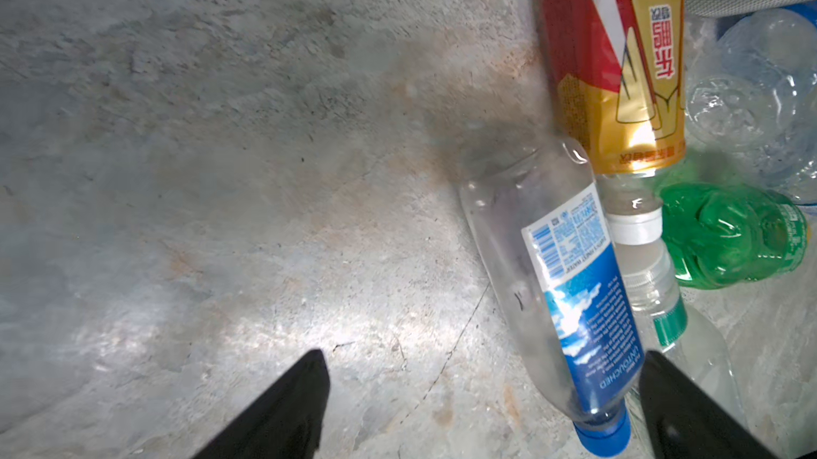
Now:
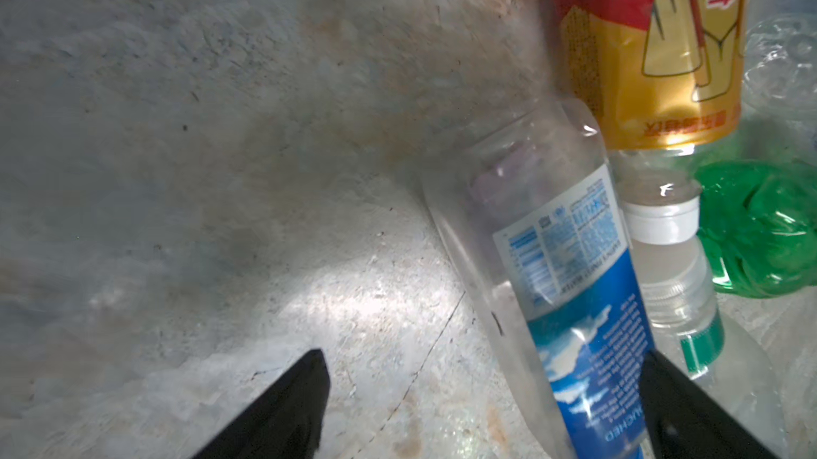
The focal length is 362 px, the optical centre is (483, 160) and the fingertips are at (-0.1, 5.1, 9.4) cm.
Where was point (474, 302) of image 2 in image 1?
[498, 291]
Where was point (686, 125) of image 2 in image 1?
[647, 156]
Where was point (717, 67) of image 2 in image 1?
[665, 117]
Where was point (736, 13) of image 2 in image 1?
[677, 81]
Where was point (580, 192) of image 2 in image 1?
[577, 201]
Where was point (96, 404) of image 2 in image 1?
[229, 364]
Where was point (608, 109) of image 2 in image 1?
[594, 145]
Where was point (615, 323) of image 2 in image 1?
[604, 297]
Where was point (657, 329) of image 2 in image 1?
[636, 311]
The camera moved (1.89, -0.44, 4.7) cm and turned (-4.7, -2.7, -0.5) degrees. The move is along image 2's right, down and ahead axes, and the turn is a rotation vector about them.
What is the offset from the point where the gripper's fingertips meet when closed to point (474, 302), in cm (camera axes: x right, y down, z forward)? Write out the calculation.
In image 1: (498, 291)
Lens distortion: small
Corrected for the turn = (498, 291) rotated by (4.7, 2.7, 0.5) degrees = (514, 259)
Shift in y = 259 − 302 = -43 px
Pixels from centre = 259 − 160 = 99 px
Depth = (focal length × move down − pixels from centre × move ahead) ÷ shift = (362 × (-0.44) − 99 × 4.7) ÷ (-43) = (-159.28 − 465.3) ÷ (-43) = -624.58 ÷ (-43) = 14.5 cm
Right of the camera ≈ -0.4 cm
Down from the camera ≈ 5.3 cm
Offset = (right, down, depth) − fingertips = (-0.4, 5.3, 14.5) − (-0.1, 5.1, 9.4) = (-0.3, 0.2, 5.1) cm
If I closed now, would that point be between the fingertips? no
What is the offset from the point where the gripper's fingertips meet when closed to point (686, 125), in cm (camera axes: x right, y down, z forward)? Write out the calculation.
In image 1: (647, 156)
Lens distortion: small
Corrected for the turn = (647, 156) rotated by (4.7, 2.7, 0.5) degrees = (669, 127)
Shift in x = 669 − 686 = -17 px
Pixels from centre = 669 − 483 = 186 px
Depth = (focal length × move right − pixels from centre × move ahead) ÷ shift = (362 × 1.89 − 186 × 4.7) ÷ (-17) = (684.18 − 874.2) ÷ (-17) = -190.02 ÷ (-17) = 11.2 cm
Right of the camera = (x − centre x) × depth ÷ focal length = (686 − 483) × 11.2 ÷ 362 = 6.3 cm
Down from the camera = (y − centre y) × depth ÷ focal length = (125 − 160) × 11.2 ÷ 362 = -1.1 cm
Offset = (right, down, depth) − fingertips = (6.3, -1.1, 11.2) − (-0.1, 5.1, 9.4) = (6.4, -6.2, 1.8) cm
If I closed now, would that point be between the fingertips? no
